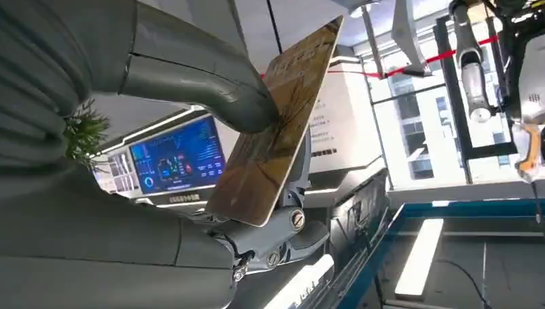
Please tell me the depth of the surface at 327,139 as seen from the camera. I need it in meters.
4.437 meters
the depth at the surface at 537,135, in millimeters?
1271 millimeters
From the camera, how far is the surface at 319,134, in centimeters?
448.6 centimeters
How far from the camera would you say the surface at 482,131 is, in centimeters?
384.5 centimeters
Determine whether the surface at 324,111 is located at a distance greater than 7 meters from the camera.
no
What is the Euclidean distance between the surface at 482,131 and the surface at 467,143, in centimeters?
23.4 centimeters
